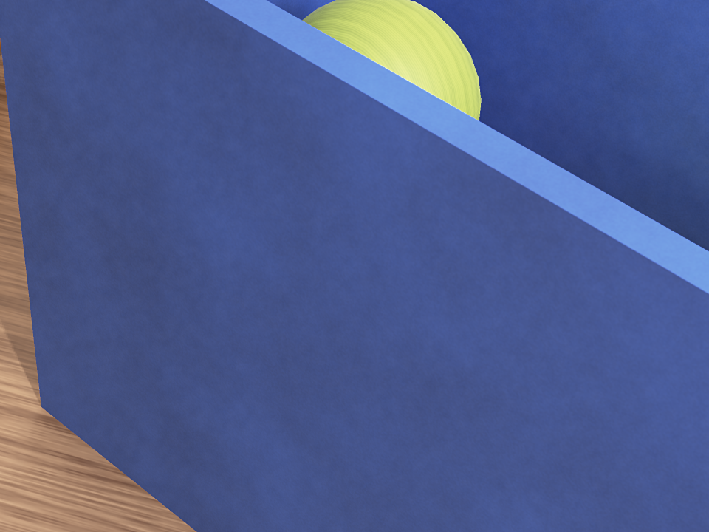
> How far is the spot at (x=383, y=135) from me, looking through this camera?
31.7 cm
> Straight-line distance, the spot at (x=175, y=384) to the spot at (x=383, y=135)?
15.6 cm
> Depth check: is the spot at (x=4, y=150) in front of the spot at (x=175, y=384) from the camera's point of view? Yes or no?
no
> If I'm looking through this camera, how far away is the spot at (x=32, y=158)?
42.9 cm
> Is the separation between the spot at (x=308, y=366) and the camera under 20 cm? Yes or no?
no
